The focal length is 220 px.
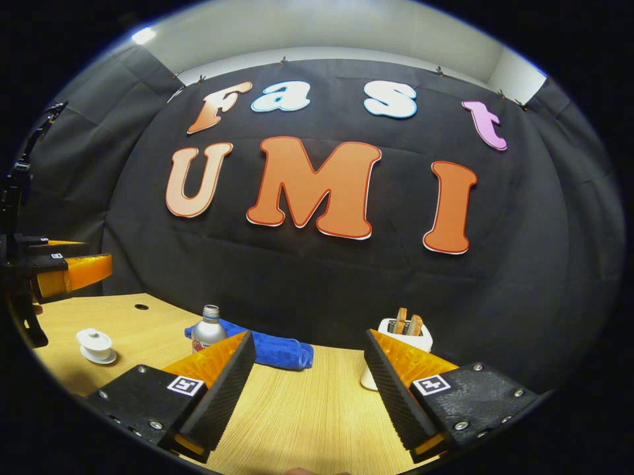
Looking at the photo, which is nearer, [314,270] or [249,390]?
[249,390]

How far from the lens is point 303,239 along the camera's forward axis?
1.926 ft

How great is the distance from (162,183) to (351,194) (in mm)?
725

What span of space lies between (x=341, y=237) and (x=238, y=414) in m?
0.512

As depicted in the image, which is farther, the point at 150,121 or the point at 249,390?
the point at 150,121

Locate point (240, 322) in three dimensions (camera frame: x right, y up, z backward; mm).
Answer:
(-241, -302, -607)

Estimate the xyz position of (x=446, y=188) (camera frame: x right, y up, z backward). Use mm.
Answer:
(368, 166, -528)

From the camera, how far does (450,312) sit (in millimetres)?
508

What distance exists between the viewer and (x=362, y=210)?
55.7 cm

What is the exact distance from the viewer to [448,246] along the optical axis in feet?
1.701

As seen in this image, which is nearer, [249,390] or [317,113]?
[249,390]

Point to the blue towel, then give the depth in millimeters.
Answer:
[280, 353], 431 millimeters

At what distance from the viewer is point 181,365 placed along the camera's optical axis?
2.86 inches

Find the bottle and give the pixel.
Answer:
[207,330]

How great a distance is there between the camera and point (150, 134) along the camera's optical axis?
0.661 m

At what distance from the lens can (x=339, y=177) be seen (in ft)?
1.876

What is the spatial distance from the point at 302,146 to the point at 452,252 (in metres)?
0.539

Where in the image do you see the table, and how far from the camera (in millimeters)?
[306, 415], 247 millimeters

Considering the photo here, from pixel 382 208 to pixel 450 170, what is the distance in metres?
0.262

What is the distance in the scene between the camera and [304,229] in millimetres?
587

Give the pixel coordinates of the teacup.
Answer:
[96, 344]
